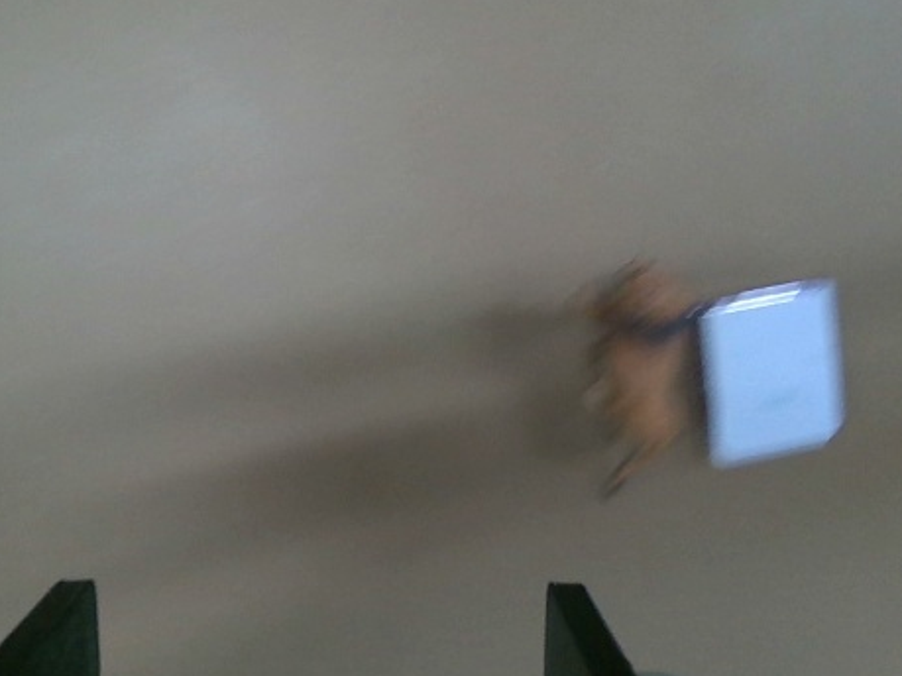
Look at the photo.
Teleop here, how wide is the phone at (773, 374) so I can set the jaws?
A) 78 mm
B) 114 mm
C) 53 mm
A
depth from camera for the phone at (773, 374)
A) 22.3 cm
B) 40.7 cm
B
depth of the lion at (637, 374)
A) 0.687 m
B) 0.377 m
B
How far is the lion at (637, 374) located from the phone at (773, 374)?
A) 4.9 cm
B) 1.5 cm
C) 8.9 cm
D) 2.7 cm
C
